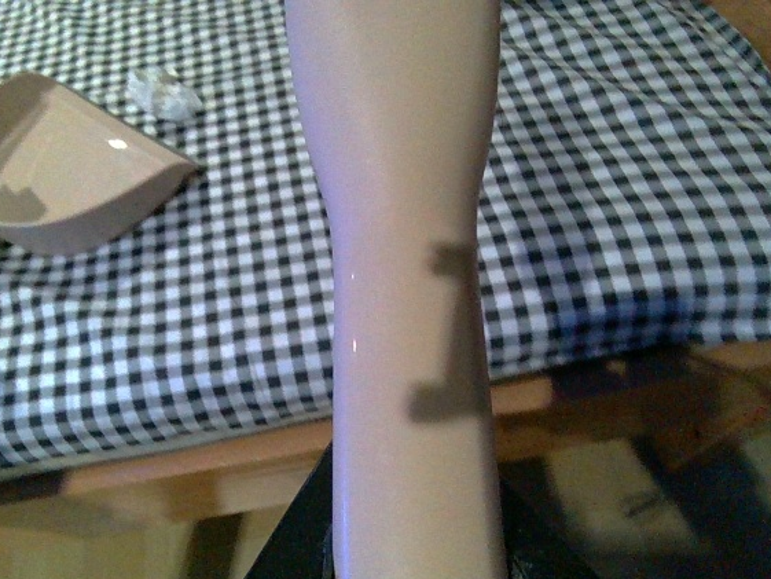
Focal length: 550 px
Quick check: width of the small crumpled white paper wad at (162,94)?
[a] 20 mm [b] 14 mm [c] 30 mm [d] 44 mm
[d] 44 mm
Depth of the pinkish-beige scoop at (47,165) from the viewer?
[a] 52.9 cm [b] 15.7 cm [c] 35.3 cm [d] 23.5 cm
[a] 52.9 cm
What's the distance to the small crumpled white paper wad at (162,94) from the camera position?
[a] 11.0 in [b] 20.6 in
[b] 20.6 in
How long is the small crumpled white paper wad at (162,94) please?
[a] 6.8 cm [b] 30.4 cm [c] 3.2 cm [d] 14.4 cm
[a] 6.8 cm
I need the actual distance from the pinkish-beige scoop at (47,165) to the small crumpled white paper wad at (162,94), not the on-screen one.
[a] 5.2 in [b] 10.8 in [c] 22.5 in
[a] 5.2 in
